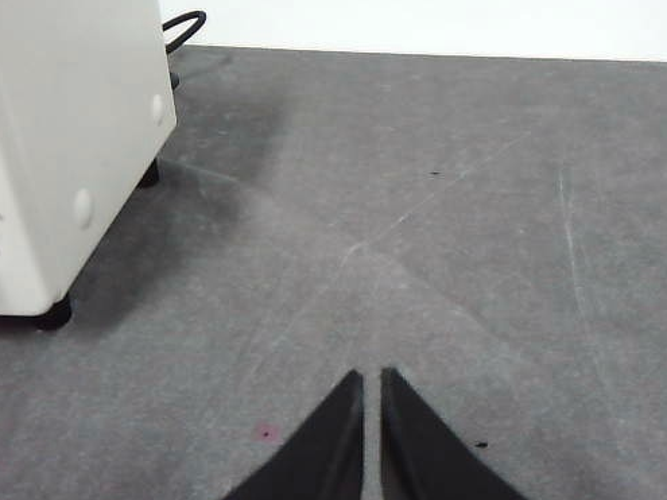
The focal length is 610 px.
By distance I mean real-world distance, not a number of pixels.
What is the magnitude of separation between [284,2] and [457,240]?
413mm

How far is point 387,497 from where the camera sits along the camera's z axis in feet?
0.36

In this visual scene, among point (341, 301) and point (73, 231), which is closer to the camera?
point (73, 231)

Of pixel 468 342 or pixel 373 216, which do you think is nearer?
pixel 468 342

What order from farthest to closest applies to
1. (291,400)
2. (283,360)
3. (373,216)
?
(373,216), (283,360), (291,400)

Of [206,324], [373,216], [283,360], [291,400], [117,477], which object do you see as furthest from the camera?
[373,216]

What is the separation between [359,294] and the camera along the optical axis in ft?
1.08

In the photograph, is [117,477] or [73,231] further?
[73,231]

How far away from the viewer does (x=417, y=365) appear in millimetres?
285

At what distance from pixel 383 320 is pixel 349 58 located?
434mm

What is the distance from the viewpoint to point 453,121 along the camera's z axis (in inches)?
20.74

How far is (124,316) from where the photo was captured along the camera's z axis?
1.029 ft

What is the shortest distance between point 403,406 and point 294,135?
41.6 cm

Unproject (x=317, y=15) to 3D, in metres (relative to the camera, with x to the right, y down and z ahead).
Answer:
(-0.018, -0.258, 0.669)

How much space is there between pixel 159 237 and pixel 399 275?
0.480 feet

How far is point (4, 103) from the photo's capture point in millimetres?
227

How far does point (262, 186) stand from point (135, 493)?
9.36 inches

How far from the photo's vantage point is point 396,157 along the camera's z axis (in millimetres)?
467

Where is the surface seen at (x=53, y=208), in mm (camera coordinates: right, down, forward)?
(-118, -18, 264)

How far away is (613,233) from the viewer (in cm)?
37.9

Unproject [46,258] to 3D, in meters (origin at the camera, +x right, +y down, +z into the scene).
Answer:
(-0.119, 0.003, 0.263)

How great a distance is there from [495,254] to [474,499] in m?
0.30

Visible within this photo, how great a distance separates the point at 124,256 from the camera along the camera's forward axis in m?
0.36
